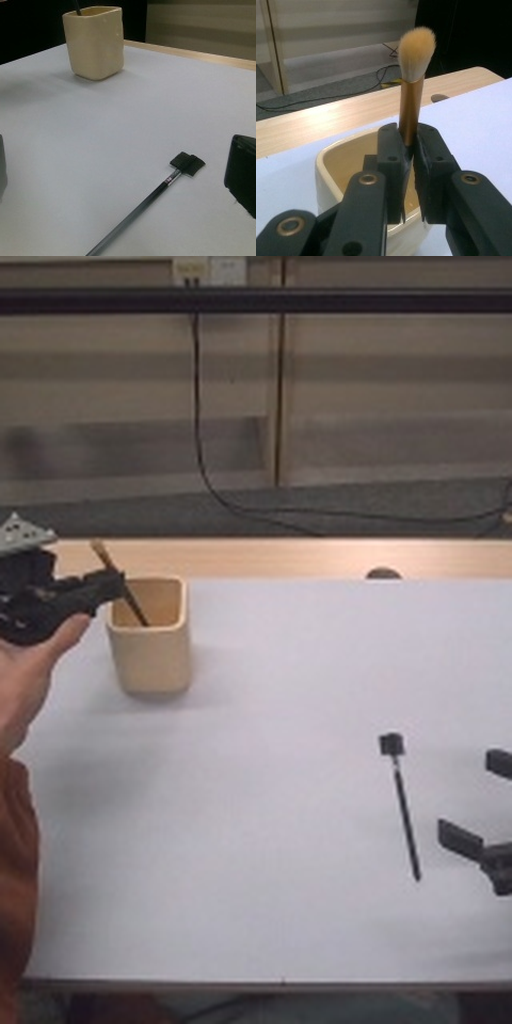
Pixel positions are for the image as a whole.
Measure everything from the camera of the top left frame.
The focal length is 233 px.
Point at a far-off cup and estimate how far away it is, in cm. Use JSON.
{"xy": [94, 41], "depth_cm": 37.3}
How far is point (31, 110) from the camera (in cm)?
35.8
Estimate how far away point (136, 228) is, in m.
0.179
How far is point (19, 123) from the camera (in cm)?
33.2
